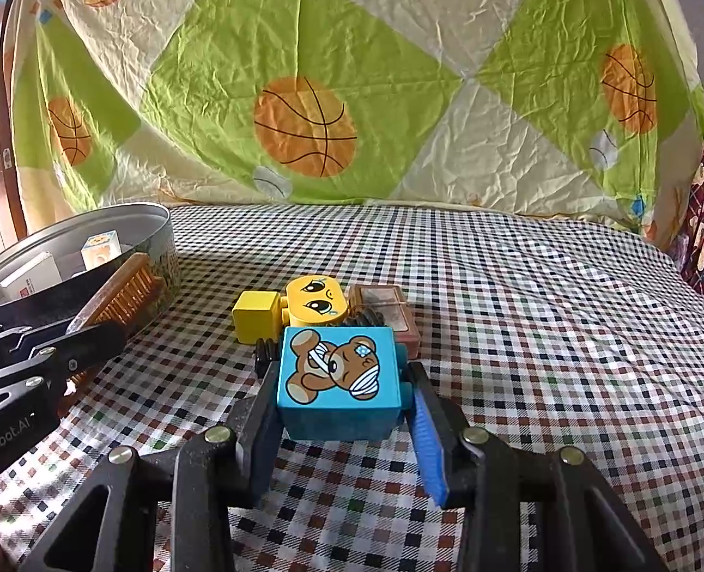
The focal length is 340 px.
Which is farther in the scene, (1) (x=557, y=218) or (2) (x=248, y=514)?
(1) (x=557, y=218)

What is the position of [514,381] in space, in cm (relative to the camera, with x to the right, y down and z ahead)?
(10.3, 6.0, 18.9)

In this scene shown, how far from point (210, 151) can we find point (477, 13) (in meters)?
0.47

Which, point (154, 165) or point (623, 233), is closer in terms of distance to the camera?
point (623, 233)

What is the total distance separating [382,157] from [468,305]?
0.947ft

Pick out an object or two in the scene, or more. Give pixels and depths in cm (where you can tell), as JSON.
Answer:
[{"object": "yellow face block", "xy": [310, 301], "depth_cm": 21.6}, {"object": "yellow cube", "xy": [255, 317], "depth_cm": 21.4}, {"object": "checked tablecloth", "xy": [531, 323], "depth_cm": 24.4}, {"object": "brown box", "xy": [383, 310]}, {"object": "basketball-print sheet", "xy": [340, 72], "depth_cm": 40.3}, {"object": "blue bear block", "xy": [338, 377], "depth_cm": 10.0}]

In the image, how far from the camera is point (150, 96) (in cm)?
42.6

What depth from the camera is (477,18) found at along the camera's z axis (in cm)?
34.0

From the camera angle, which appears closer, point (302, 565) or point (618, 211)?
point (302, 565)

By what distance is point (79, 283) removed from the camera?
0.17 meters

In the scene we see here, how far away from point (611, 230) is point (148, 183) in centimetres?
80.9

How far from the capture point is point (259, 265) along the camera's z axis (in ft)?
1.11

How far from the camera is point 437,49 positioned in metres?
0.37

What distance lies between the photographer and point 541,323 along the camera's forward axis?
242 mm

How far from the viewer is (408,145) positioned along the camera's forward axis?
0.45m

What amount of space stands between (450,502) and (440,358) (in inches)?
6.10

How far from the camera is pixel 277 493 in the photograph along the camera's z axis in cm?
12.8

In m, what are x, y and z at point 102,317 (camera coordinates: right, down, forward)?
(-0.124, 0.016, 0.132)
